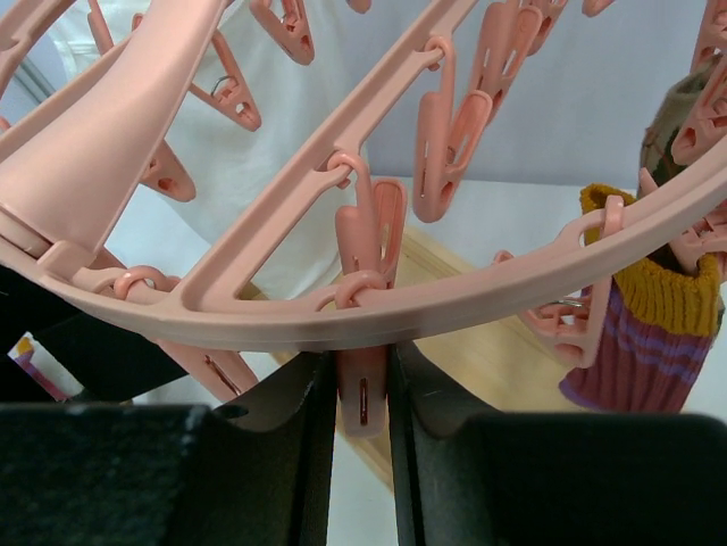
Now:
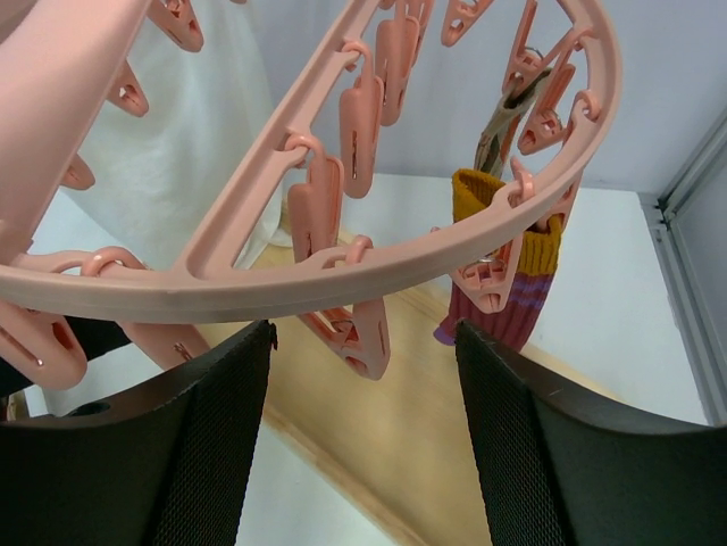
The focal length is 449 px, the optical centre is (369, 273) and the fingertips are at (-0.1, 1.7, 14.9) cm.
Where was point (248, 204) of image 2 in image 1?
[267, 230]
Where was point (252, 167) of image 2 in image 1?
[280, 189]
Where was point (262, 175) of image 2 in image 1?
[291, 198]
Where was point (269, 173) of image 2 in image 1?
[299, 195]
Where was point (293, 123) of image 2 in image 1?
[342, 138]
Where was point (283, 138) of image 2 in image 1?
[329, 154]
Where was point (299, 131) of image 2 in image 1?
[345, 147]
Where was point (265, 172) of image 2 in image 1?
[294, 194]
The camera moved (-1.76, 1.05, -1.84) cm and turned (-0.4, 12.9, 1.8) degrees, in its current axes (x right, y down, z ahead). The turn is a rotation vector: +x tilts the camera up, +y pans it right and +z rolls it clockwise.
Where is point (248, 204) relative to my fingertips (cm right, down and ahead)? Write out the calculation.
Match in image 1: (267, 230)
Lens distortion: small
Without the rotation = (267, 230) rotated by (0.4, -12.9, -1.8) degrees = (151, 228)
Parallax in x = 151 − 248 = -97 px
Pixels from centre = 151 − 369 = -218 px
Depth = (focal length × move right − pixels from centre × move ahead) / parallax = (449 × (-1.76) − (-218) × (-1.84)) / (-97) = (-790.24 − 401.12) / (-97) = -1191.36 / (-97) = 12.3 cm
Right of the camera = (x − centre x) × depth / focal length = (248 − 369) × 12.3 / 449 = -3.3 cm
Down from the camera = (y − centre y) × depth / focal length = (204 − 273) × 12.3 / 449 = -1.9 cm
From the fingertips = (right, down, depth) − fingertips = (-3.3, -1.9, 12.3) − (-0.1, 1.7, 14.9) = (-3.2, -3.6, -2.6) cm
Between the fingers? no
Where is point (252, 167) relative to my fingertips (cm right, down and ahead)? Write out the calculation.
Match in image 1: (280, 189)
Lens distortion: small
Without the rotation = (280, 189) rotated by (0.4, -12.9, -1.8) degrees = (165, 184)
Parallax in x = 165 − 252 = -87 px
Pixels from centre = 165 − 369 = -204 px
Depth = (focal length × move right − pixels from centre × move ahead) / parallax = (449 × (-1.76) − (-204) × (-1.84)) / (-87) = (-790.24 − 375.36) / (-87) = -1165.6 / (-87) = 13.4 cm
Right of the camera = (x − centre x) × depth / focal length = (252 − 369) × 13.4 / 449 = -3.5 cm
Down from the camera = (y − centre y) × depth / focal length = (167 − 273) × 13.4 / 449 = -3.2 cm
From the fingertips = (right, down, depth) − fingertips = (-3.5, -3.2, 13.4) − (-0.1, 1.7, 14.9) = (-3.4, -4.9, -1.5) cm
Between the fingers? no
